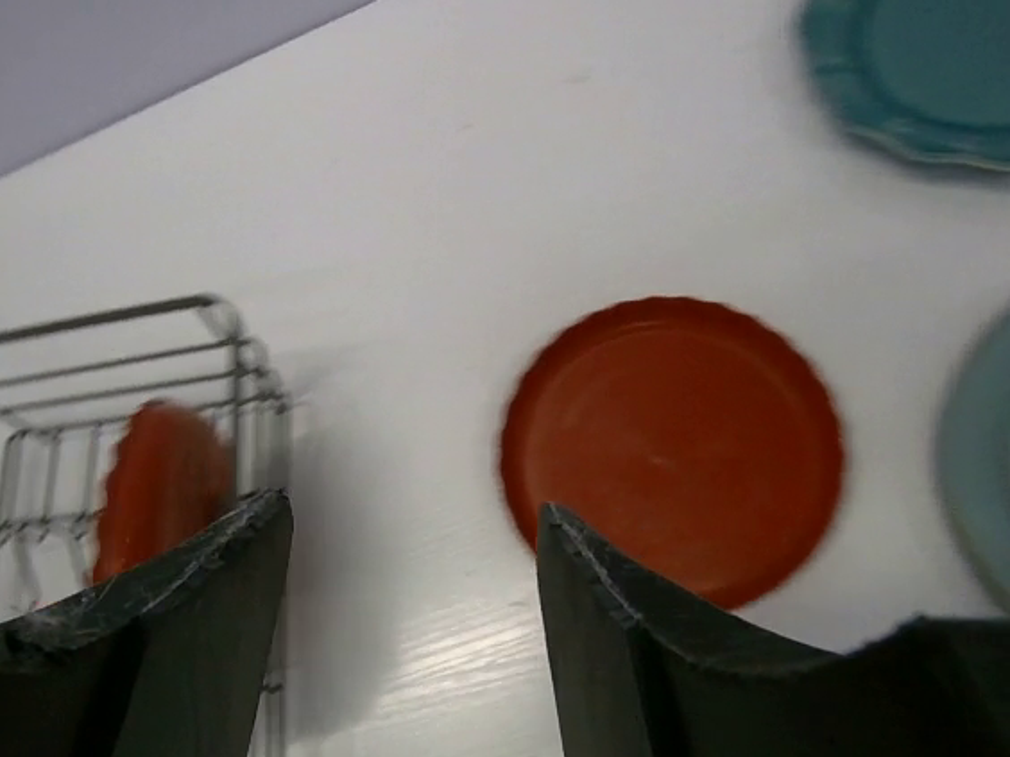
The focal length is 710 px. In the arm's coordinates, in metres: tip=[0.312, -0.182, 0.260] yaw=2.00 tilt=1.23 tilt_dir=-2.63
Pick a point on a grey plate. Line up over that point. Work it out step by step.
Grey plate: at (984, 457)
Where the gripper would land: (531, 615)
Error right in the image: about 0.218 m
Error up in the image: about 0.067 m
Image right, in the arm's axes = (cos(yaw), sin(yaw)) = (cos(2.00), sin(2.00)) = (-0.416, 0.909)
Image up, in the arm's axes = (-sin(yaw), cos(yaw)) = (-0.909, -0.416)
Move = error right * image right + error up * image up = 0.218 * (-0.416, 0.909) + 0.067 * (-0.909, -0.416) = (-0.152, 0.170) m
Target = tip + move = (0.312, -0.182) + (-0.152, 0.170) = (0.160, -0.012) m
Distance to move = sqrt((-0.152)^2 + 0.170^2) = 0.228 m
Lined up before moving (within 0.02 m)? 0.228 >= 0.02, so no
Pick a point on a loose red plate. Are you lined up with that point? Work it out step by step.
Loose red plate: at (672, 448)
Where the gripper would land: (531, 615)
Error right in the image: about 0.080 m
Error up in the image: about 0.086 m
Image right, in the arm's axes = (cos(yaw), sin(yaw)) = (cos(2.00), sin(2.00)) = (-0.416, 0.909)
Image up, in the arm's axes = (-sin(yaw), cos(yaw)) = (-0.909, -0.416)
Move = error right * image right + error up * image up = 0.080 * (-0.416, 0.909) + 0.086 * (-0.909, -0.416) = (-0.111, 0.037) m
Target = tip + move = (0.312, -0.182) + (-0.111, 0.037) = (0.201, -0.145) m
Distance to move = sqrt((-0.111)^2 + 0.037^2) = 0.117 m
Lined up (within 0.02 m)? 0.117 >= 0.02, so no
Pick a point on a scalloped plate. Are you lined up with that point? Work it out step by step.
Scalloped plate: at (921, 72)
Where the gripper would land: (531, 615)
Error right in the image: about 0.237 m
Error up in the image: about 0.296 m
Image right, in the arm's axes = (cos(yaw), sin(yaw)) = (cos(2.00), sin(2.00)) = (-0.416, 0.909)
Image up, in the arm's axes = (-sin(yaw), cos(yaw)) = (-0.909, -0.416)
Move = error right * image right + error up * image up = 0.237 * (-0.416, 0.909) + 0.296 * (-0.909, -0.416) = (-0.368, 0.092) m
Target = tip + move = (0.312, -0.182) + (-0.368, 0.092) = (-0.056, -0.090) m
Distance to move = sqrt((-0.368)^2 + 0.092^2) = 0.379 m
Lined up (within 0.02 m)? 0.379 >= 0.02, so no
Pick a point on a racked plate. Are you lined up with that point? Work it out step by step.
Racked plate: at (160, 484)
Where the gripper would land: (531, 615)
Error right in the image: about -0.131 m
Error up in the image: about 0.040 m
Image right, in the arm's axes = (cos(yaw), sin(yaw)) = (cos(2.00), sin(2.00)) = (-0.416, 0.909)
Image up, in the arm's axes = (-sin(yaw), cos(yaw)) = (-0.909, -0.416)
Move = error right * image right + error up * image up = -0.131 * (-0.416, 0.909) + 0.040 * (-0.909, -0.416) = (0.018, -0.136) m
Target = tip + move = (0.312, -0.182) + (0.018, -0.136) = (0.330, -0.318) m
Distance to move = sqrt(0.018^2 + (-0.136)^2) = 0.137 m
Lined up (within 0.02 m)? 0.137 >= 0.02, so no
